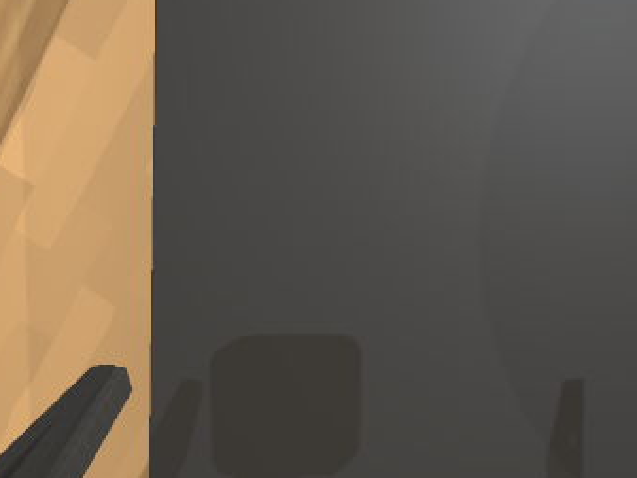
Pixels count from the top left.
Along the camera's viewing axis, the box at [437, 208] is 7.4 inches out.
Along the camera's viewing axis, the spot at pixel [447, 403] is 7.6 inches out.
Along the camera's viewing axis, the spot at pixel [405, 346] is 7.6 inches out.
